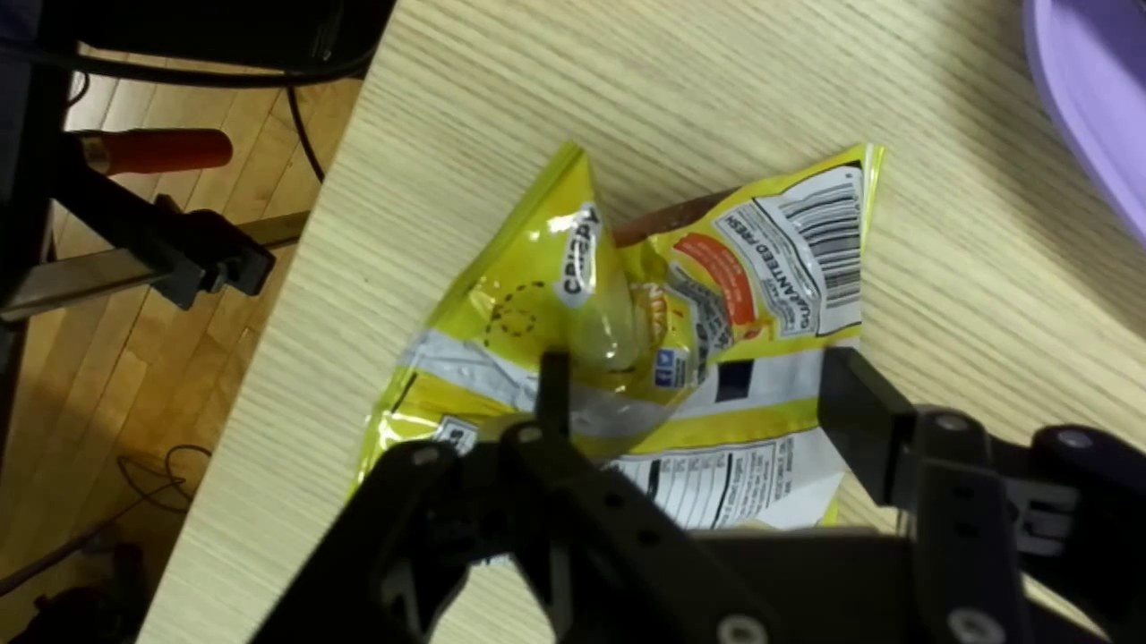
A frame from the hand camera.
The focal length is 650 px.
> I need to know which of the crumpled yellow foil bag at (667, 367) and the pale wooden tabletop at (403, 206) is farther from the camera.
The pale wooden tabletop.
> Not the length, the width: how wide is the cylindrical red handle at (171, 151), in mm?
22 millimetres.
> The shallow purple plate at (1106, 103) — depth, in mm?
175 millimetres.
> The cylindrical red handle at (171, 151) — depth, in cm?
33.3 centimetres.
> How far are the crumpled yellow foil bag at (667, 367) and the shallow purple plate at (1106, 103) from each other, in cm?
13.9 centimetres.
